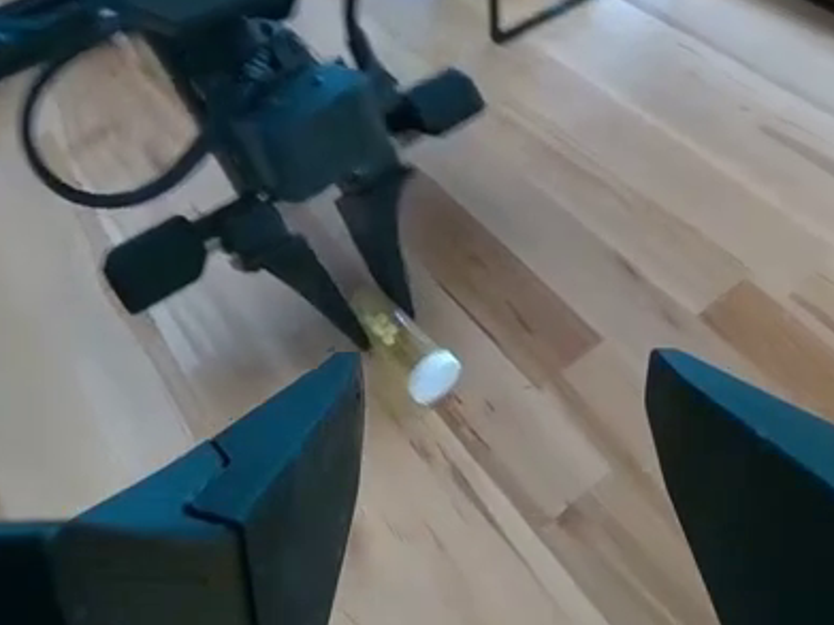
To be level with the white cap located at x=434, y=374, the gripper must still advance 19 centimetres.
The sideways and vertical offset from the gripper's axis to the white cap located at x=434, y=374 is 2 centimetres left and 11 centimetres down.
